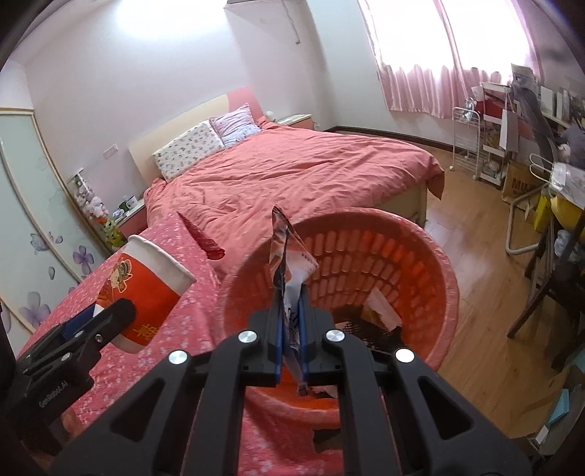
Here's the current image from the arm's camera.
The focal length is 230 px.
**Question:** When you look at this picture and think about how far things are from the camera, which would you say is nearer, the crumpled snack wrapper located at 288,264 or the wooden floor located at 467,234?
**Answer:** Pretty sure it's the crumpled snack wrapper.

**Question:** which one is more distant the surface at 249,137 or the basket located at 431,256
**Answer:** The surface at 249,137, I'd say.

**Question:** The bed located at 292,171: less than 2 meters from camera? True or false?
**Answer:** true

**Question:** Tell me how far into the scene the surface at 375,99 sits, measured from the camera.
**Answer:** I'd say 2.136 meters.

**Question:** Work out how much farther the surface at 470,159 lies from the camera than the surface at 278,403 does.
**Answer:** The gap is 1.335 meters.

